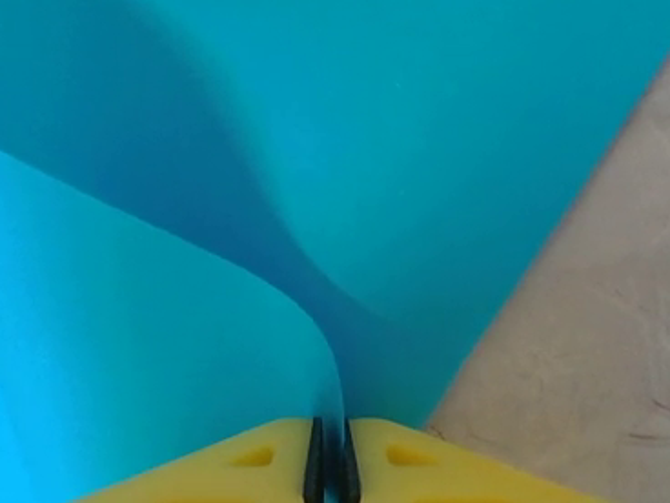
Which one is deeper in the image, point (477,68) or point (42,37)?
point (42,37)
What's the camera's distance to point (339,270)?
~9.6 centimetres
Is point (128,144) nearer than 6 centimetres to the camera or not?
no
How far is point (596,491) from point (64,0)?
~9.9 centimetres
Range to point (596,491)?
~9.1 centimetres
Point (390,232) is how far from the camera?
~9.2 centimetres
